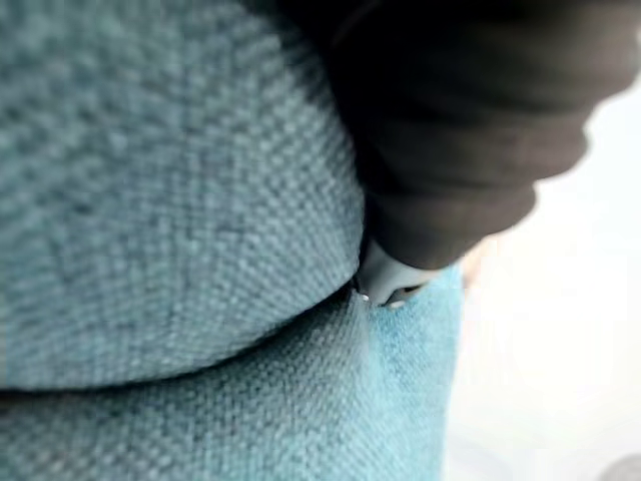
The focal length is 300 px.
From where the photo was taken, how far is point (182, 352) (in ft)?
0.194

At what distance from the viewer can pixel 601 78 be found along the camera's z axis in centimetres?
4.5

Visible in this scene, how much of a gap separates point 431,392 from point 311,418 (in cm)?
6.0

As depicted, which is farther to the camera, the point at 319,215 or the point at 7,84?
the point at 319,215

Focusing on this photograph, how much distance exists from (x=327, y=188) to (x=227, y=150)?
0.021 meters

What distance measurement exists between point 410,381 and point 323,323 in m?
0.046

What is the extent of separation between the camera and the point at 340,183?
6.4 centimetres

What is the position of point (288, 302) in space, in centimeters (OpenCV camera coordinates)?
(-0.9, 1.2, 6.7)

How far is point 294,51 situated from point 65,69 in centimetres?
3.2

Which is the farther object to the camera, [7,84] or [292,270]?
[292,270]

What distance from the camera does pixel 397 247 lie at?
0.069m

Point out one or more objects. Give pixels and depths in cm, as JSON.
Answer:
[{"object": "teal weave", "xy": [171, 200], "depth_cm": 4.7}]

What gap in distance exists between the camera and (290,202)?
0.058m

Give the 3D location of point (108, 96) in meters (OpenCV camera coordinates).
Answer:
(-0.028, -0.019, 0.039)

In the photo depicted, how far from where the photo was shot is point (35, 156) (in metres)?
0.037

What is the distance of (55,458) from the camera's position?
0.045 metres

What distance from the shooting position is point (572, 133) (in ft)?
0.171

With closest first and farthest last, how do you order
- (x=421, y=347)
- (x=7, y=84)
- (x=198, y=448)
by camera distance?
(x=7, y=84), (x=198, y=448), (x=421, y=347)
